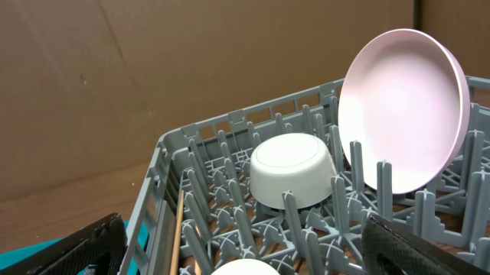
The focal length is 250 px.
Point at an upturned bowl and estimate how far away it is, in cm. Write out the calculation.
Location: (291, 168)
Endpoints: (249, 171), (335, 171)
Size in the image = 335 - 249 = 86 px
True size ≈ 10.3 cm
Depth = focal length · true size / size in the image = 250 · 10.3 / 86 = 29.9 cm
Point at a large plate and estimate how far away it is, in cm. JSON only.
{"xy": [402, 111], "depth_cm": 29.2}
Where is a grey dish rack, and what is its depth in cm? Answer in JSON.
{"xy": [165, 153], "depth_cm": 43.9}
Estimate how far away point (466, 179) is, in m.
0.29
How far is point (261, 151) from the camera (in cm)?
32.8
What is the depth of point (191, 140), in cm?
45.9
